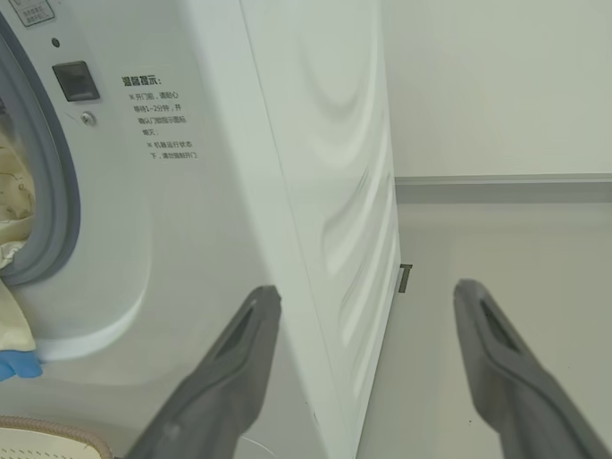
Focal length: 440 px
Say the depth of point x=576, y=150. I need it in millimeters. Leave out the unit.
708
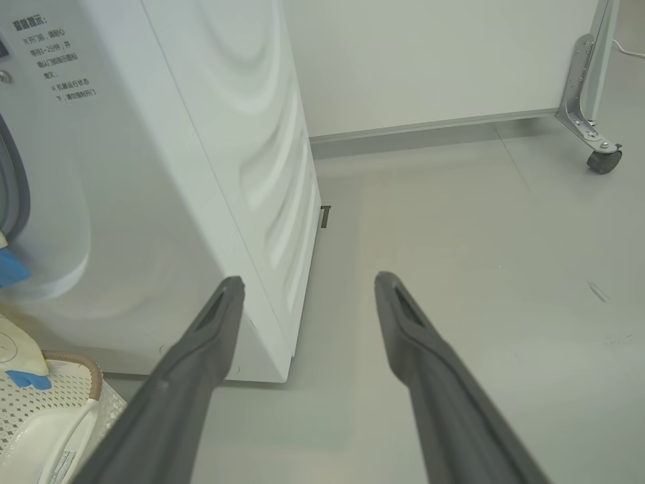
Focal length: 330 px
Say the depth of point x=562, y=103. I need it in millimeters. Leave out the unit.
725
